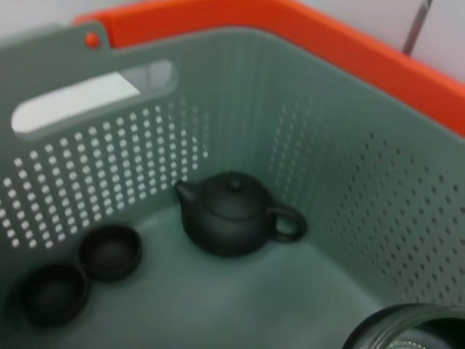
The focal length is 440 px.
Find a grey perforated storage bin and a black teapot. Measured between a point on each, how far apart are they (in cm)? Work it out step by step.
Grey perforated storage bin: at (372, 171), depth: about 30.5 cm
Black teapot: at (231, 214), depth: about 35.2 cm
Difference across the image: about 10.4 cm
Depth difference = 35.2 - 30.5 = 4.7 cm
Total distance = sqrt(difference across the image^2 + depth difference^2) = sqrt(10.4^2 + 4.7^2) = 11.4 cm
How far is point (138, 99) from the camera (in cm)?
31.7
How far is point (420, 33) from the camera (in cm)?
27.6
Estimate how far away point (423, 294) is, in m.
0.322
